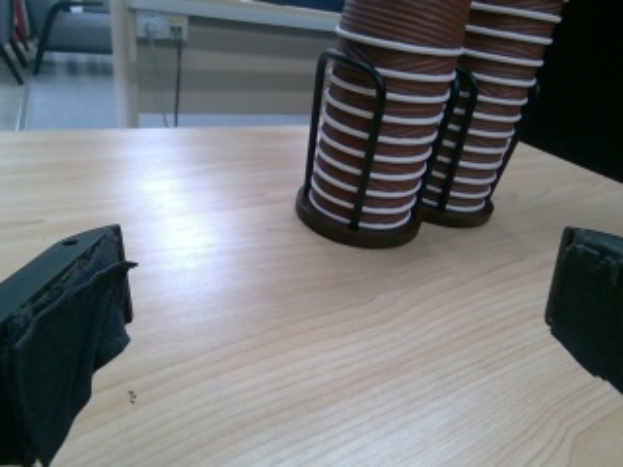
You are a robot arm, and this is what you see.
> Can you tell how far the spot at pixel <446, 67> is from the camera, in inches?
about 11 in
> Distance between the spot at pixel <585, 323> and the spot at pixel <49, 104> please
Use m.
about 3.09 m
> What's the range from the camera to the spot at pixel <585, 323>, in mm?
about 84 mm
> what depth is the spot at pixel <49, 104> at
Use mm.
about 2539 mm
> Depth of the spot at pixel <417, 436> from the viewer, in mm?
about 192 mm
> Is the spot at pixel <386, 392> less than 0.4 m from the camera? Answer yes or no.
yes
